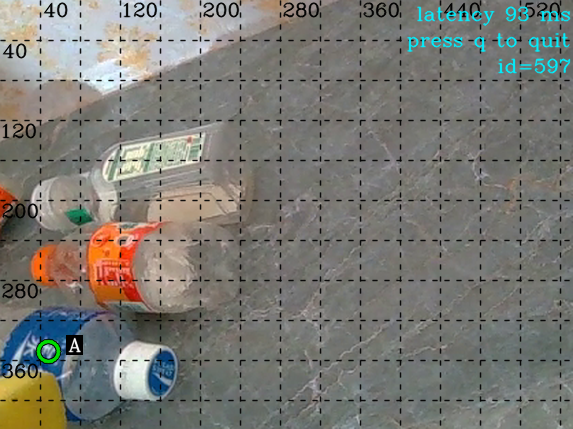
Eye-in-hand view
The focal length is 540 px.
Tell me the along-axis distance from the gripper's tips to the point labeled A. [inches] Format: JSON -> {"estimate_in": 6.1}
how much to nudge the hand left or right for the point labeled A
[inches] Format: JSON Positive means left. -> {"left_in": 6.0}
